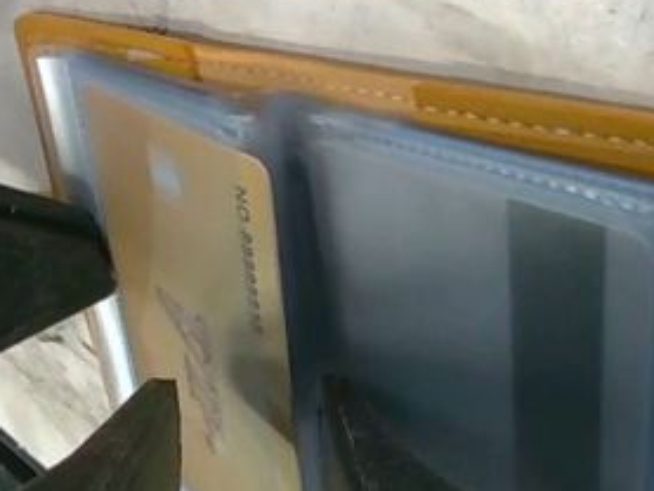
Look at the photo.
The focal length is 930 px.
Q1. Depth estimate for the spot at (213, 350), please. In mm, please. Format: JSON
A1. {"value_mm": 161}

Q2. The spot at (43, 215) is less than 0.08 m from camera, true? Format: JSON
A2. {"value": false}

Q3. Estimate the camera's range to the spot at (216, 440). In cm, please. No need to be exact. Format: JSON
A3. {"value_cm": 17}

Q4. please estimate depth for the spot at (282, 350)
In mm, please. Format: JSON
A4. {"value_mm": 145}

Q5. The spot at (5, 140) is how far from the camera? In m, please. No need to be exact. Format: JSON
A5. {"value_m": 0.22}

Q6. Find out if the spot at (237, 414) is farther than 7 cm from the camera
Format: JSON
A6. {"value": true}

